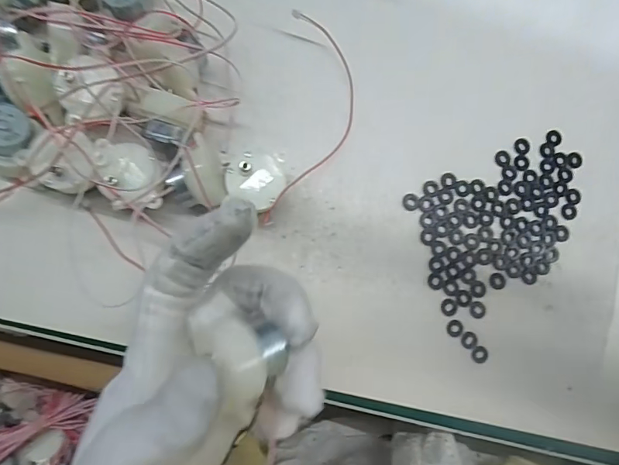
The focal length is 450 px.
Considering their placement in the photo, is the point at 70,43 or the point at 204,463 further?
the point at 70,43

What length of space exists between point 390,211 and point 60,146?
0.180 m

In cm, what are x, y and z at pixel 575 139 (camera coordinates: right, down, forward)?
(17.7, -6.2, 29.5)

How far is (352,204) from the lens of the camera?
27.5 cm

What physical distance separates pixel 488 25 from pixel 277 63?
14.5 cm

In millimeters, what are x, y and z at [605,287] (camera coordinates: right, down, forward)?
(193, 36, 281)

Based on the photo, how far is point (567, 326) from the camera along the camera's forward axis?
27.4 cm

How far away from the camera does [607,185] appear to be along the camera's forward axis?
292 mm

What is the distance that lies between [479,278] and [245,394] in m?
0.178

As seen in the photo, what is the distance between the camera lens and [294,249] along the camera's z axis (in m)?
0.267

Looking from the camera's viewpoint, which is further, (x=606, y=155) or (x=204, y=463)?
(x=606, y=155)

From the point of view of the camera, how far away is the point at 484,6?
30.7cm

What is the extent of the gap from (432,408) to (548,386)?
0.078 meters

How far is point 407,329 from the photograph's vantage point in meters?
0.264

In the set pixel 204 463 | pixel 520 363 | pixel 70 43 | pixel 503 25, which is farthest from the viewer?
pixel 503 25

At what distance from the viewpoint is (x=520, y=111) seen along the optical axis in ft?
0.968

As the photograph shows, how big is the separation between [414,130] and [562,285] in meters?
0.138

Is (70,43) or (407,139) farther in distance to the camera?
(407,139)

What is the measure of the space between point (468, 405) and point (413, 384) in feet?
0.121

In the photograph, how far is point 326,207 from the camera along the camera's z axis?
273 mm

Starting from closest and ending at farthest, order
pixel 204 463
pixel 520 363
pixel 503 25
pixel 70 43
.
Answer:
pixel 204 463 → pixel 70 43 → pixel 520 363 → pixel 503 25

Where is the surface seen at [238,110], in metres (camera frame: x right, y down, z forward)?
(-0.042, -0.072, 0.275)

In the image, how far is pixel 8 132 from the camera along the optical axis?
235mm
